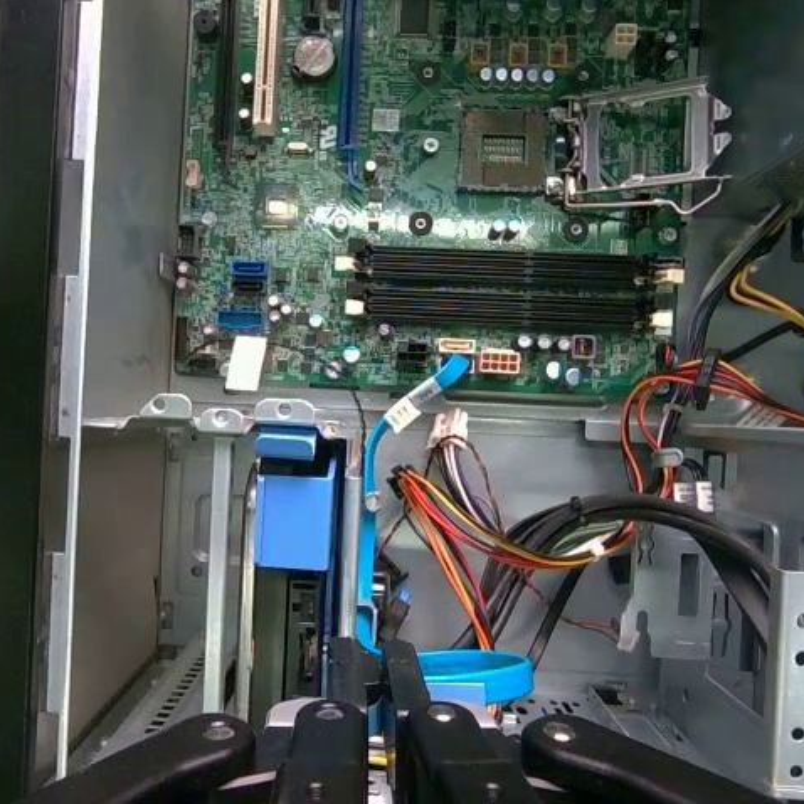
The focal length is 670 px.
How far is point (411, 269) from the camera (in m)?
0.323
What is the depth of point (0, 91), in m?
0.178
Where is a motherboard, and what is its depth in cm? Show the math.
Location: (391, 152)
Edges: (182, 181), (679, 198)
Size in the image = sqrt((679 - 182)**2 + (198 - 181)**2) = 497 px
Real size ~ 23.8 cm
Distance = focal length * real size / size in the image = 670 * 23.8 / 497 = 32.1 cm
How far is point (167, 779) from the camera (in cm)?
9.2
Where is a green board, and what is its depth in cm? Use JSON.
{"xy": [421, 84], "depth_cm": 32.8}
